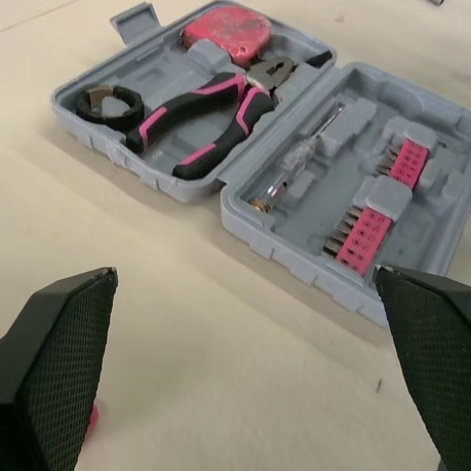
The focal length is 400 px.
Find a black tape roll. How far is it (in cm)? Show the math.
Pixel: (89, 97)
Edges: (76, 108), (144, 108)
Apparent size = 144 - 76 = 68 px
True size ≈ 4.2 cm
Distance from the camera = focal length * true size / apparent size = 400 * 4.2 / 68 = 24.7 cm
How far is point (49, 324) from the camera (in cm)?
6.8
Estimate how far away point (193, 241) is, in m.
0.221
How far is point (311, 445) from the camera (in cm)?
16.8
